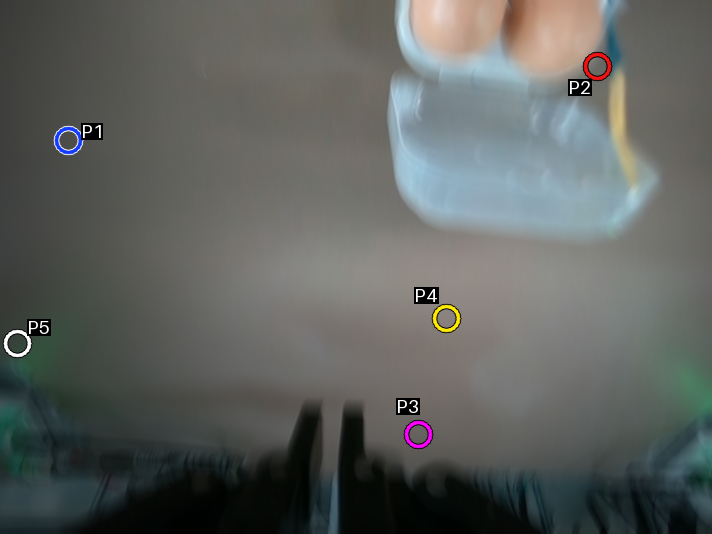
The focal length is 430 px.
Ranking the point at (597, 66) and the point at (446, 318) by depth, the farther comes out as the point at (446, 318).
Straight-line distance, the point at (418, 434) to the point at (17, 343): nineteen inches.
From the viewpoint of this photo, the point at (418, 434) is twenty-three inches away.
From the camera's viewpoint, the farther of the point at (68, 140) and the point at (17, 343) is the point at (17, 343).
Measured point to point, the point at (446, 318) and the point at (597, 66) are nine inches apart.
